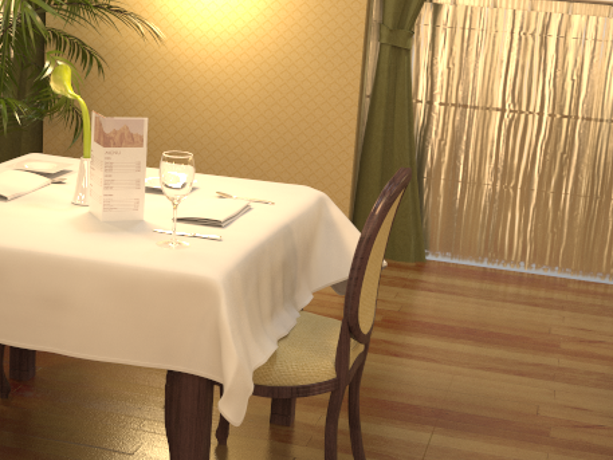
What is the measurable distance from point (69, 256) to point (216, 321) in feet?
1.28

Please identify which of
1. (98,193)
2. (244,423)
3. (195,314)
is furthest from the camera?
(244,423)

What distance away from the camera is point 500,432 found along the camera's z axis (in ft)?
12.7

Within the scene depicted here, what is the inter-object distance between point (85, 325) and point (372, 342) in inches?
80.0

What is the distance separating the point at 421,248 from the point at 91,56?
187 cm

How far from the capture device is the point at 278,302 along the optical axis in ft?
10.4

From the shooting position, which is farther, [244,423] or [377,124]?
[377,124]

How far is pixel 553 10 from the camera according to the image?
223 inches

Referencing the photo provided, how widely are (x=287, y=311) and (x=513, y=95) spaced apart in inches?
111

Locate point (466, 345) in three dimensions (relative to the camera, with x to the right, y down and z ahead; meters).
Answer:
(0.63, 0.46, 4.71)

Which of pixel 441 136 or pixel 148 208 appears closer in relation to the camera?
pixel 148 208

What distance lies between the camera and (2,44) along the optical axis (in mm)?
6003

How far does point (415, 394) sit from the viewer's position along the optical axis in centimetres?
415

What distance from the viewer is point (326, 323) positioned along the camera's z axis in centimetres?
327

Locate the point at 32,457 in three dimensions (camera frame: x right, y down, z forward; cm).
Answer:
(-79, 66, 342)

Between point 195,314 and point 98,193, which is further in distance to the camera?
point 98,193

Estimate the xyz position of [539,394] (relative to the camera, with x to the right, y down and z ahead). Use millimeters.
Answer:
(827, 585, 4240)

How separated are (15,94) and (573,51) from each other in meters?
2.68

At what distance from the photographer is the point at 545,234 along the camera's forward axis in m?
5.84

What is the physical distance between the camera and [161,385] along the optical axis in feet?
13.3

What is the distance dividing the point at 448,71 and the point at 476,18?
0.94 feet

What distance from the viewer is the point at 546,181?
578 cm

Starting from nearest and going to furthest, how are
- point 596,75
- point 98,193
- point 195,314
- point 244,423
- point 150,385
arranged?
point 195,314 < point 98,193 < point 244,423 < point 150,385 < point 596,75
